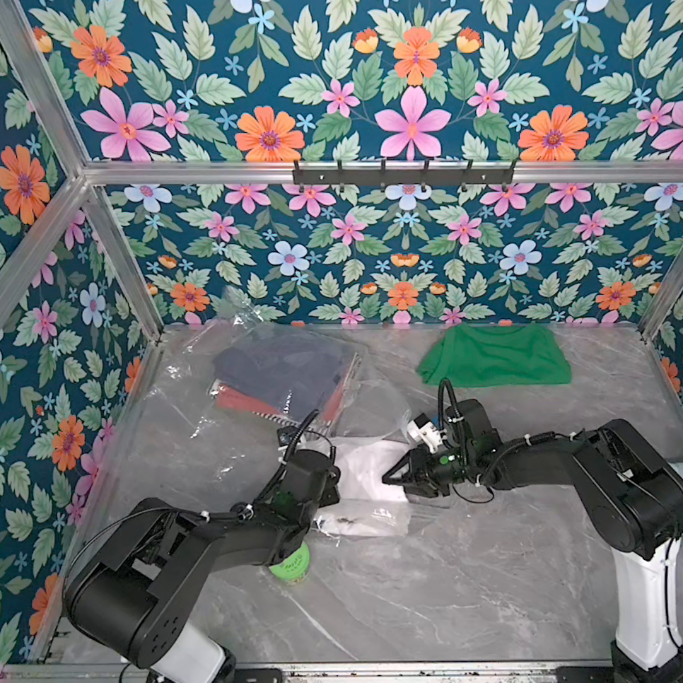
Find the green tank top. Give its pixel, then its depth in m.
(465, 360), 1.131 m
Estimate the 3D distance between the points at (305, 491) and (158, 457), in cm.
42.2
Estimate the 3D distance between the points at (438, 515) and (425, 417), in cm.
17.7
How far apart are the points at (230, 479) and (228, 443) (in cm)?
8.2
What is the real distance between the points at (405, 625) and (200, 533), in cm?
46.5
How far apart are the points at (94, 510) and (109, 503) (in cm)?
4.9
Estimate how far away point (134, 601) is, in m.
0.46
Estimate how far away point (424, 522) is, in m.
0.92
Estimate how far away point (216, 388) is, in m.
1.04
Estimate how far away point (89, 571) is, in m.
0.47
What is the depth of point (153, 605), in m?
0.45
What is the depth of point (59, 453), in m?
0.92
